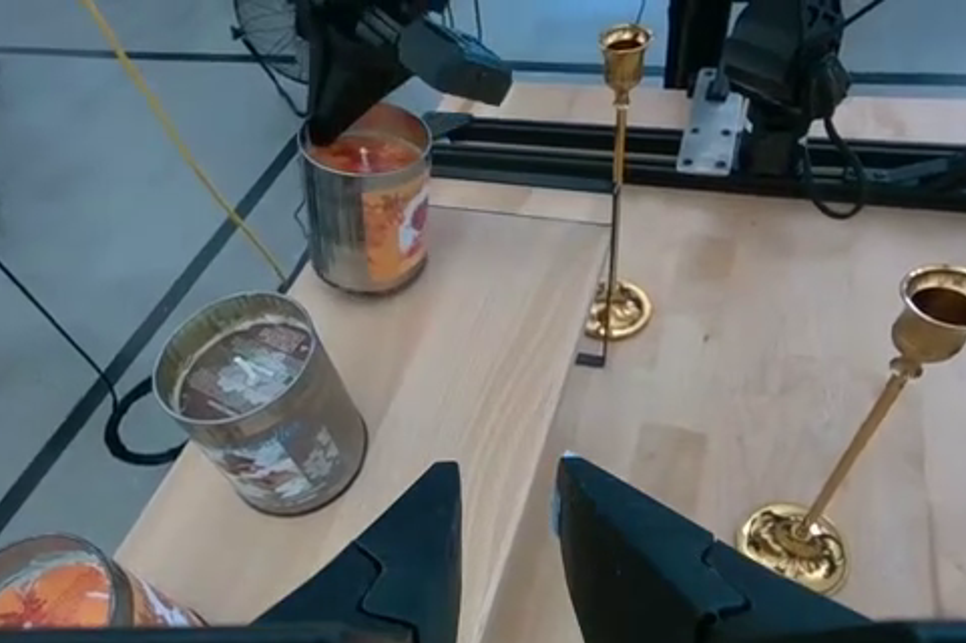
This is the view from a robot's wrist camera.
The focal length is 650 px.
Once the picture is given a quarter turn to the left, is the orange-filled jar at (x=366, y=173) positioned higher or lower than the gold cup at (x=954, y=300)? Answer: Lower
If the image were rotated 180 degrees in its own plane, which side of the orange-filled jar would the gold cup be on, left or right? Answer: Left
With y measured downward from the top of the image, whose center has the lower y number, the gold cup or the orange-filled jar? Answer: The orange-filled jar
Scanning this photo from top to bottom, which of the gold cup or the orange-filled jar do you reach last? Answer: The gold cup
